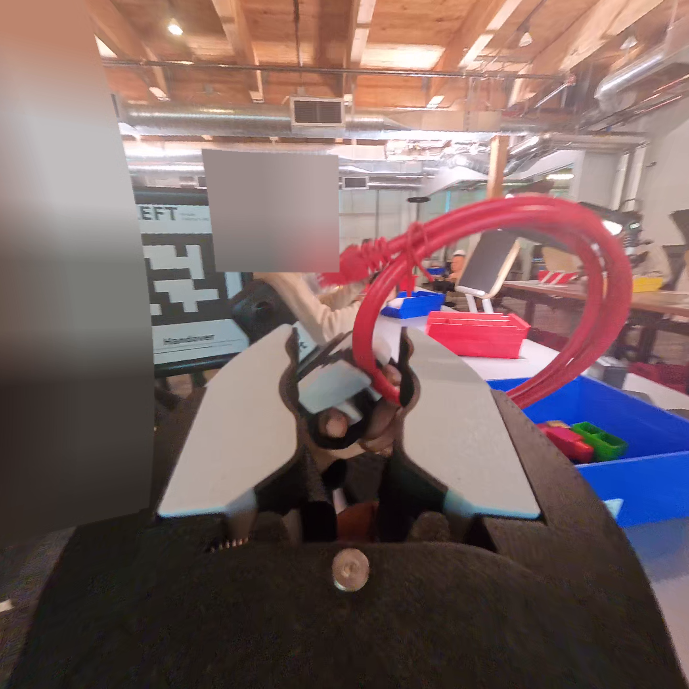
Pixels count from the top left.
Input: Camera-to-open blue bin at column 649, row 488 range?
Output: 328 millimetres from the camera.
Input: Camera-to-red bin at column 476, row 335 range?
Output: 958 millimetres from the camera.
Input: Camera-to-black-and-white marker board at column 183, row 278 range?
Output: 555 millimetres from the camera.
Input: Camera-to-spot at pixel column 244, row 16 range?
Output: 3443 millimetres from the camera.
Input: Camera-to-spot at pixel column 385, row 263 range?
Output: 128 millimetres from the camera.
Input: Camera-to-spot at pixel column 460, row 30 range?
Output: 3593 millimetres from the camera.
Input: camera to the spot at pixel column 111, row 668 longer than camera to the spot at pixel column 137, row 54? True or false?
Output: False.
